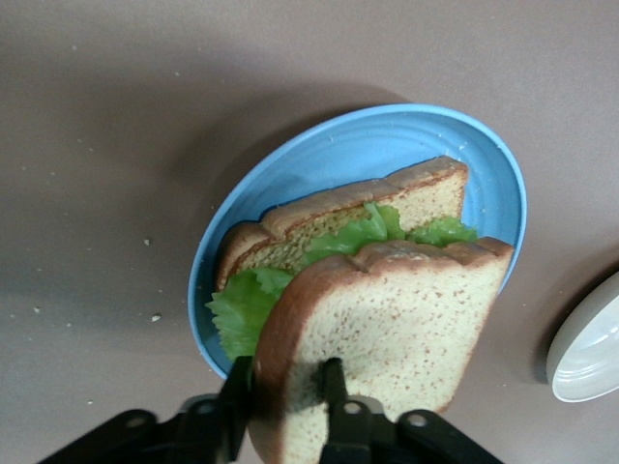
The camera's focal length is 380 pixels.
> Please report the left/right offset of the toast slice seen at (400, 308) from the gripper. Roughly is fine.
5 centimetres right.
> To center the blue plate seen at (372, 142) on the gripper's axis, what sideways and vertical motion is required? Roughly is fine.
4 centimetres right, 11 centimetres up.
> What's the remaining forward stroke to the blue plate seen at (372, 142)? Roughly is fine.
3 centimetres.
